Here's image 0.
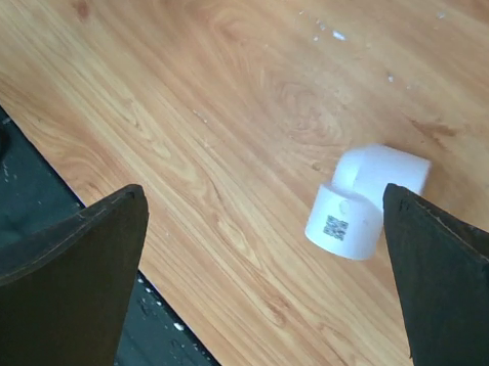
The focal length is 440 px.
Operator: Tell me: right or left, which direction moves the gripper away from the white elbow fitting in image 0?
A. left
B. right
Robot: A
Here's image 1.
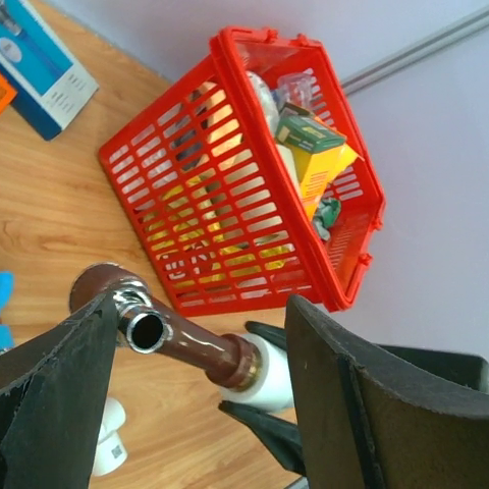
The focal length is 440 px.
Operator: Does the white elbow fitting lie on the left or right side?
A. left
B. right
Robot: A
